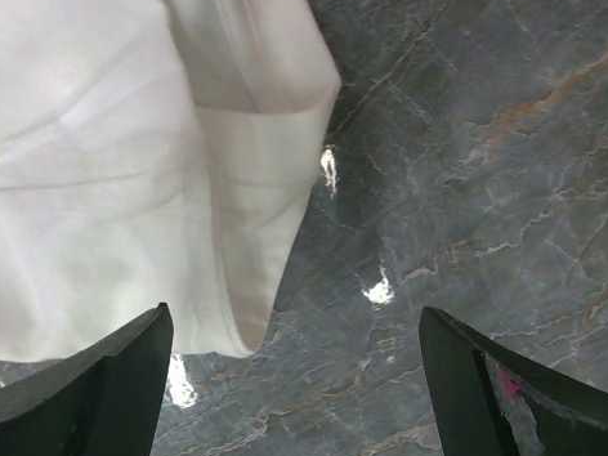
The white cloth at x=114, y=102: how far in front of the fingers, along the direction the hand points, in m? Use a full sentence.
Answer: The approach-axis offset between the TCP and the white cloth at x=114, y=102 is 0.062m.
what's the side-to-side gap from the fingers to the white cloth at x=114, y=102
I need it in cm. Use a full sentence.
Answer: Compared with the fingertips, the white cloth at x=114, y=102 sits off to the side by 5.9cm left.
